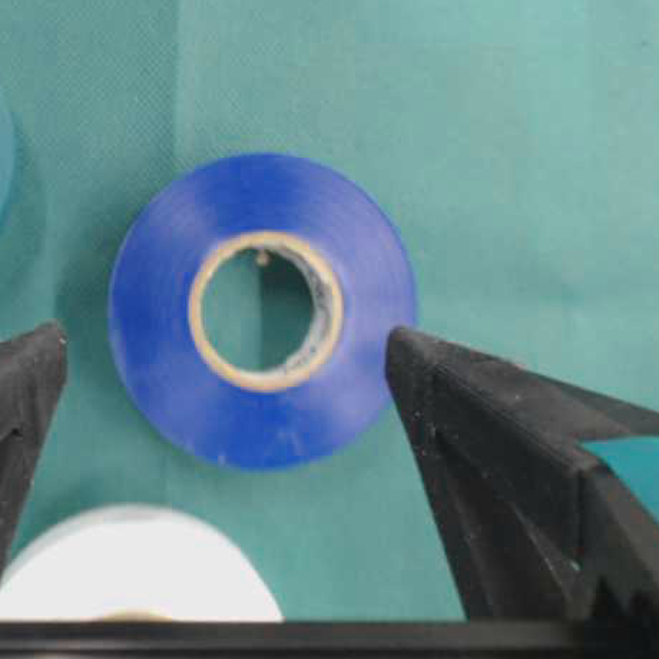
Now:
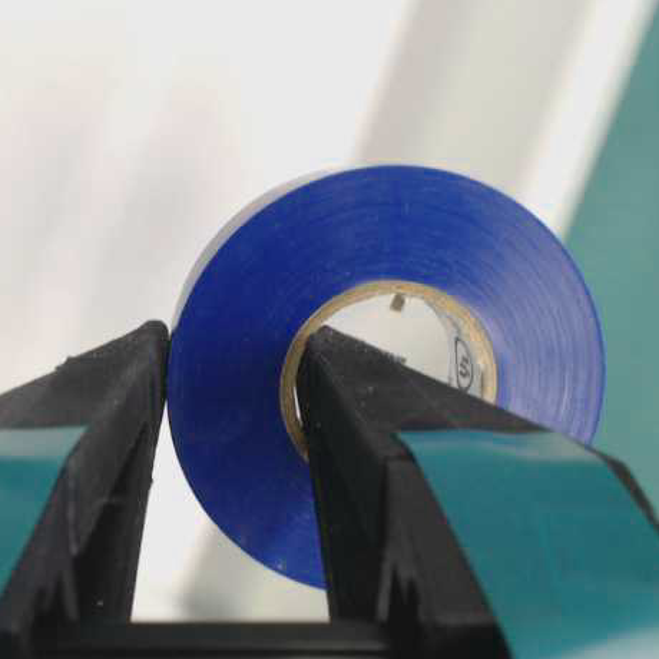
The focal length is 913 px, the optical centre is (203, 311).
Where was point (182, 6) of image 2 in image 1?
out of view
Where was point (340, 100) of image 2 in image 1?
out of view
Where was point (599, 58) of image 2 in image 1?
out of view
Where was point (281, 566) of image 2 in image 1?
moved
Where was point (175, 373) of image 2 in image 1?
moved
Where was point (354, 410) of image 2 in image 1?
on the gripper
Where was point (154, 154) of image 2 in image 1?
out of view
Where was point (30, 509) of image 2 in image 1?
on the gripper
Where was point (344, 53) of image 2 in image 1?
out of view
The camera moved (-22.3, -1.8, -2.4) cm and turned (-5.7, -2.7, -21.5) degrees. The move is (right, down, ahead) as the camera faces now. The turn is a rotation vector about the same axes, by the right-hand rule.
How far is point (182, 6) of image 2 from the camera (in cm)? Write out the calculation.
Same point in image 1: out of view, so can't triangulate
Estimated depth ≈ 22.5 cm
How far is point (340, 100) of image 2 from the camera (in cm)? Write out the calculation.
Same point in image 1: out of view, so can't triangulate
Estimated depth ≈ 23.2 cm
